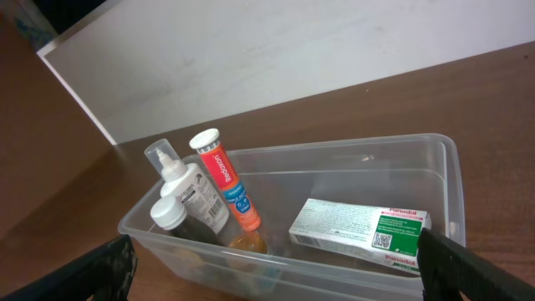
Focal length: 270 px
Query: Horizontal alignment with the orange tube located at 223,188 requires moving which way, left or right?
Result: left
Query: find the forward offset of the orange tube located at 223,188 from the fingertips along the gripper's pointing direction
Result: 19.9 centimeters
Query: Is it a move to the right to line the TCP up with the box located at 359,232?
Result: yes
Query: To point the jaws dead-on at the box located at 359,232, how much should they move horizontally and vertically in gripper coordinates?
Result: 8.5 centimeters right; 9.9 centimeters down
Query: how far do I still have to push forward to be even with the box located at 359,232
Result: 12.0 centimeters
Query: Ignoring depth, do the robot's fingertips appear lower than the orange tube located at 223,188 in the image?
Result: yes
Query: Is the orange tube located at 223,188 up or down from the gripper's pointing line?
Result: down
